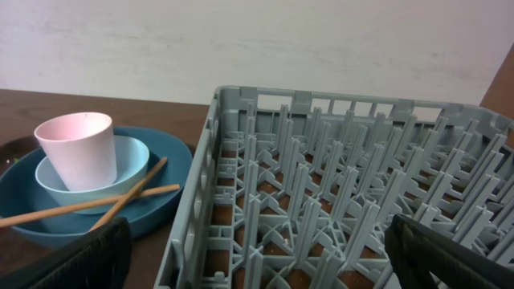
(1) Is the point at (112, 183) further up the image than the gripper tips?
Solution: Yes
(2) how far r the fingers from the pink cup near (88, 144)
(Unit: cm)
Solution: 26.3cm
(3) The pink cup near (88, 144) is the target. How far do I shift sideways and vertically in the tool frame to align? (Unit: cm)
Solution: Left 18.2cm, then down 4.8cm
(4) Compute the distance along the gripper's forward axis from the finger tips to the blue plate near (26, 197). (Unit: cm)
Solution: 16.1cm
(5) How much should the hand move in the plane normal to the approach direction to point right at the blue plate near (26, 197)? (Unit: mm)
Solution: Left 254mm, then down 102mm
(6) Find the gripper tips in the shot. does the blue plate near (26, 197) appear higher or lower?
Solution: Higher
